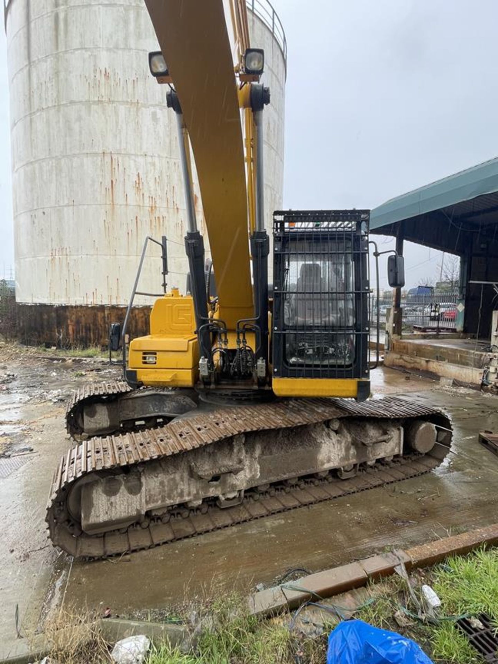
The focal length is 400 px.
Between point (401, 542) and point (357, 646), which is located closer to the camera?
point (357, 646)

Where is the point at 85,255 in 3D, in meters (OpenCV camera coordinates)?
(-4.99, -2.34, 12.38)

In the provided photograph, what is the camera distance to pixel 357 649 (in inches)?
73.9

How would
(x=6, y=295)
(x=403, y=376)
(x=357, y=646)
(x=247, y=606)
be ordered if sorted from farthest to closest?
1. (x=6, y=295)
2. (x=403, y=376)
3. (x=247, y=606)
4. (x=357, y=646)

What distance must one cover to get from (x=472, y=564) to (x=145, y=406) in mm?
3469

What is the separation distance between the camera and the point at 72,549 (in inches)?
116

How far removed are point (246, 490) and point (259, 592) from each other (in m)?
1.32

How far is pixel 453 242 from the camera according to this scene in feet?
44.8

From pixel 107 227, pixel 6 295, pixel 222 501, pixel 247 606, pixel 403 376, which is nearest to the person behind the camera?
pixel 247 606

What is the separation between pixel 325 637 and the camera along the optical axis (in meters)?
2.19

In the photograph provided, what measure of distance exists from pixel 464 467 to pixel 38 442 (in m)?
5.31

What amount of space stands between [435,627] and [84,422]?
4.06 meters

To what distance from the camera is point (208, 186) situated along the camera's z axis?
9.92 ft

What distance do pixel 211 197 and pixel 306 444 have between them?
94.4 inches

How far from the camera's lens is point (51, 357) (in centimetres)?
1184

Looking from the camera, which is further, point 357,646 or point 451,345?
point 451,345

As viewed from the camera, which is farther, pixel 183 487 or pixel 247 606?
pixel 183 487

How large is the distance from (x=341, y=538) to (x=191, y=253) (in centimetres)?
280

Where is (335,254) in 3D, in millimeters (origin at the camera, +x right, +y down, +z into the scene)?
(822, -740, 3832)

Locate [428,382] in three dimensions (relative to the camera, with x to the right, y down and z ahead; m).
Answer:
(4.23, 1.19, 9.52)

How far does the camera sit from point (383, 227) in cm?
1268

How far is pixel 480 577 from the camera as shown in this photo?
2.56 m

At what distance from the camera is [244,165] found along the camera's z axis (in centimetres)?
294
